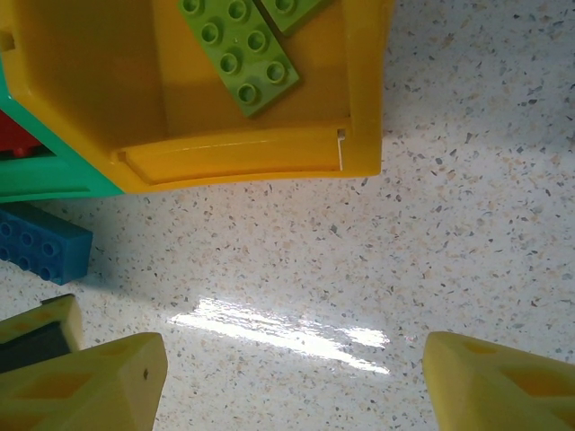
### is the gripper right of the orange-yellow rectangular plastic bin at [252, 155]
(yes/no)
yes

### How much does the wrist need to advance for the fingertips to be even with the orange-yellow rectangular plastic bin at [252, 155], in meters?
0.068 m

